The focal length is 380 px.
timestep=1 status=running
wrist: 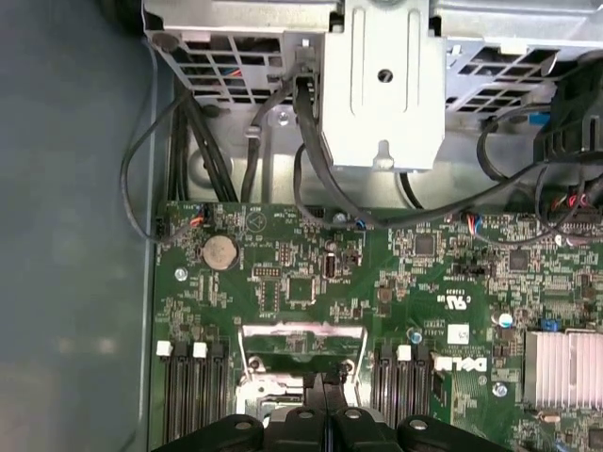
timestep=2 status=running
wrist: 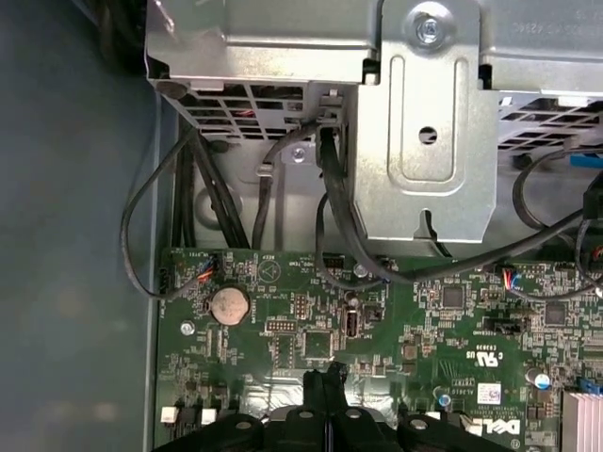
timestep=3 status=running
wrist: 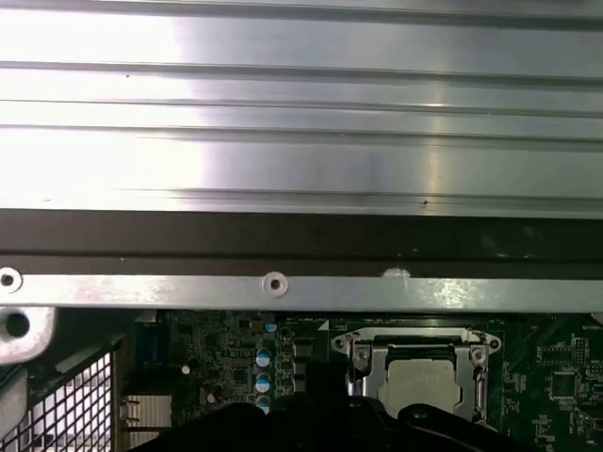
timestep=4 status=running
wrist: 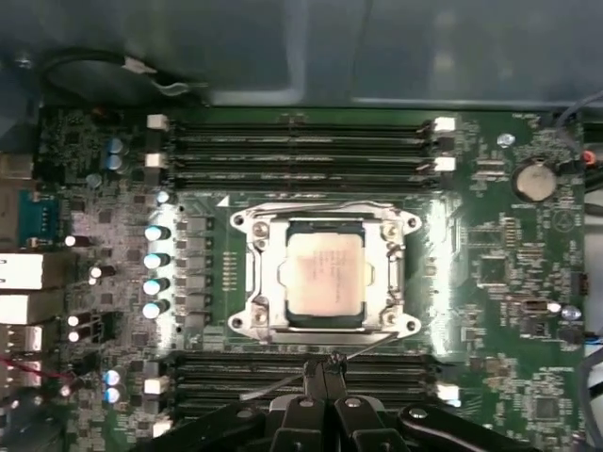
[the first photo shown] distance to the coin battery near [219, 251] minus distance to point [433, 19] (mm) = 69
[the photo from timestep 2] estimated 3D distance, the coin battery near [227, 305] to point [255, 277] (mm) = 22
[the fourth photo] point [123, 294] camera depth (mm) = 207
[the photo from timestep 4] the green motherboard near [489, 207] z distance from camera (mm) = 207
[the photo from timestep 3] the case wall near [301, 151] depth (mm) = 241
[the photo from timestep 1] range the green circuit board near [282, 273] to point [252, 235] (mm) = 30
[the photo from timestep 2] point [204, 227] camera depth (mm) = 225
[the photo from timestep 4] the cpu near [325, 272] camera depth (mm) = 198
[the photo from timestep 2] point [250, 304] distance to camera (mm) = 208
